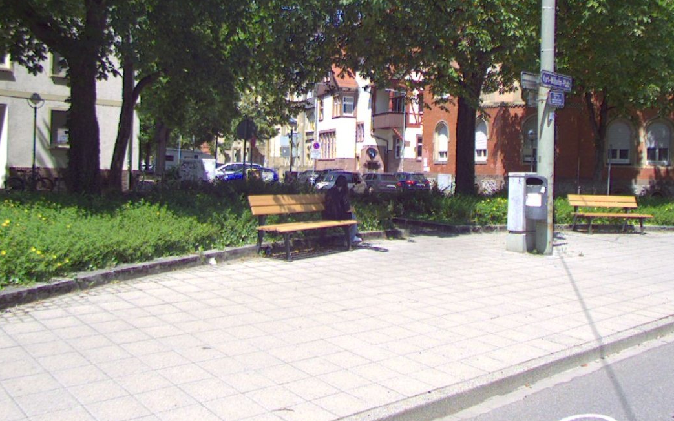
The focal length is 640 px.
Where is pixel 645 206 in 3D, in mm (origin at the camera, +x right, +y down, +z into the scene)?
(7987, -103, 17219)

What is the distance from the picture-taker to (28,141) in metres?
26.1

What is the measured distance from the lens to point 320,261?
28.3ft

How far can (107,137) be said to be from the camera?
93.2 feet

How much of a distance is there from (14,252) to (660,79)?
15446 mm

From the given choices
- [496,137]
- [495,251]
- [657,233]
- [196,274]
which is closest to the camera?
[196,274]

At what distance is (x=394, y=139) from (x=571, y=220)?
42.3 meters

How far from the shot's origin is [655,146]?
4164 centimetres

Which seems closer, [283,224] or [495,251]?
[283,224]

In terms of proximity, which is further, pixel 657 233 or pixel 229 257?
pixel 657 233

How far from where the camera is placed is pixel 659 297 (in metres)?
7.84

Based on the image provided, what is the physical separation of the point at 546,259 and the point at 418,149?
4616cm

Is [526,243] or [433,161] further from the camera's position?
[433,161]

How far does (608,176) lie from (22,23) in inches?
1297

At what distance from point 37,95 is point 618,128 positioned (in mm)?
30193

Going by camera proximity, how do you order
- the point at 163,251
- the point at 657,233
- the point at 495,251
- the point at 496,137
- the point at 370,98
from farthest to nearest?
the point at 370,98 > the point at 496,137 > the point at 657,233 > the point at 495,251 > the point at 163,251

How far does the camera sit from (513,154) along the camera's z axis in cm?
3649

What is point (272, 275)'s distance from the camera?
24.6 ft

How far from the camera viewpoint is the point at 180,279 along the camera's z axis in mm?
6940

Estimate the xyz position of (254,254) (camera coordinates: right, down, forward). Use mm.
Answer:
(-1156, 587, 8868)

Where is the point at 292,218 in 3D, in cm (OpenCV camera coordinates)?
(-73, 12, 1029)

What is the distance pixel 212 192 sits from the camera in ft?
41.9

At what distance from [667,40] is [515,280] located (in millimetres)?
11254
